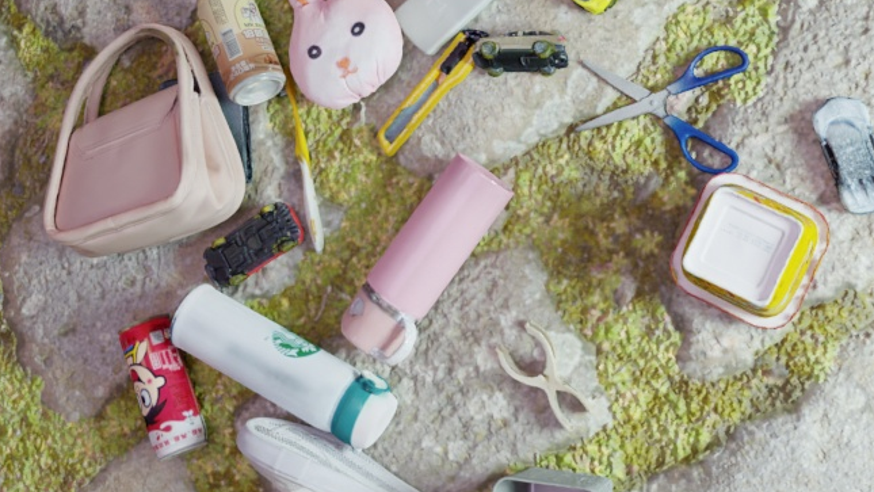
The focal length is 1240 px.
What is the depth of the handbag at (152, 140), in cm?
124.2
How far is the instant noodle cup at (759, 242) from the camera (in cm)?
103.6
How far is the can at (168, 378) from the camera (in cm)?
121.1
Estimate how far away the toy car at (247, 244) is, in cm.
121.8
